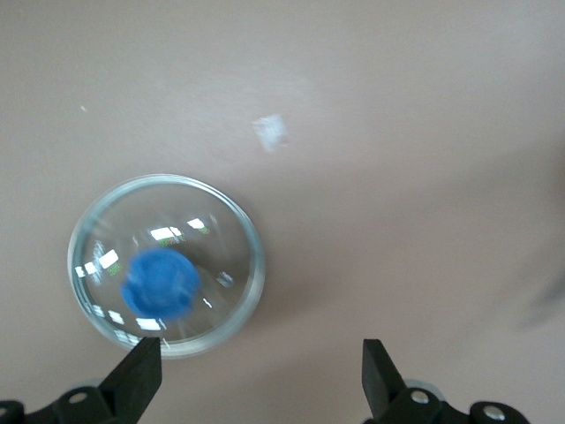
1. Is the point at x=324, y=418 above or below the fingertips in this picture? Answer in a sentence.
In the picture, the point at x=324, y=418 is below the fingertips.
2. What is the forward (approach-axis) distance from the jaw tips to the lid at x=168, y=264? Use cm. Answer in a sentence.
The along-axis distance from the fingertips to the lid at x=168, y=264 works out to 13.7 centimetres.
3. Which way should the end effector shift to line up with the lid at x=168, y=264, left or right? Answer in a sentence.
The side of the gripper that the lid at x=168, y=264 is on is the left.
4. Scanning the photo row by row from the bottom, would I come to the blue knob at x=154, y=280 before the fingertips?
No.
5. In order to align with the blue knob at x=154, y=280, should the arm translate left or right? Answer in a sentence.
Relative to the gripper, the blue knob at x=154, y=280 is on the left.
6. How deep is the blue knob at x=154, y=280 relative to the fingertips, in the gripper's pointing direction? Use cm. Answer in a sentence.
In the pointing direction, the distance still to close between the jaws and the blue knob at x=154, y=280 is 13.4 centimetres.
